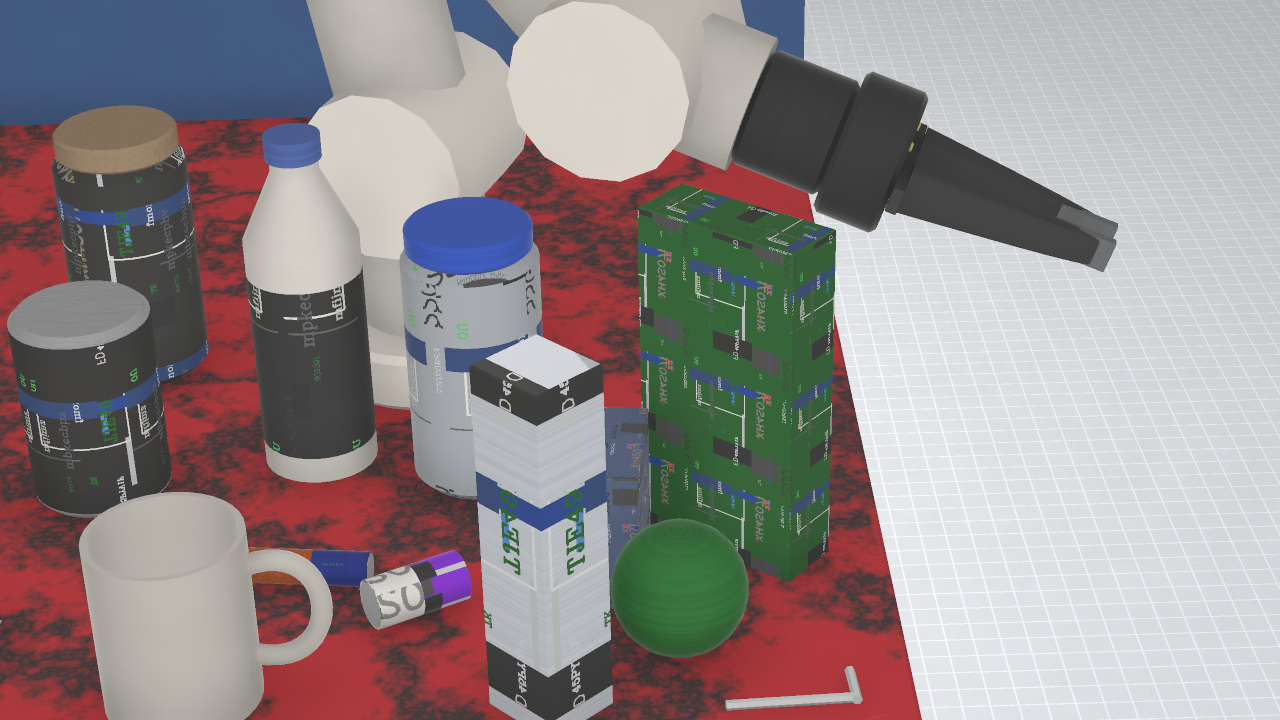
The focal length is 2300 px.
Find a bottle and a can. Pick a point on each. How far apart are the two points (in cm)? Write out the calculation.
Bottle: at (308, 317), depth ≈ 121.6 cm
Can: at (90, 396), depth ≈ 119.8 cm
Difference across the image ≈ 11.8 cm
Depth difference = 121.6 − 119.8 = 1.8 cm
Distance = √(difference across the image² + depth difference²) = √(11.8² + 1.8²) = 11.9 cm
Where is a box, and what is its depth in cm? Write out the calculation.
Location: (738, 372)
Edge pixels: (641, 380), (831, 385)
Apparent size = √((831 − 641)² + (385 − 380)²) = 190 px
True size ≈ 10.1 cm
Distance from the camera = focal length × true size ÷ apparent size = 2300 × 10.1 ÷ 190 = 122.3 cm
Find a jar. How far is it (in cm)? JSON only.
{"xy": [461, 320], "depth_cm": 118.7}
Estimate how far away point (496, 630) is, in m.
1.058
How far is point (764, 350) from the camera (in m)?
1.116
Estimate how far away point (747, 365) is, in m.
1.127
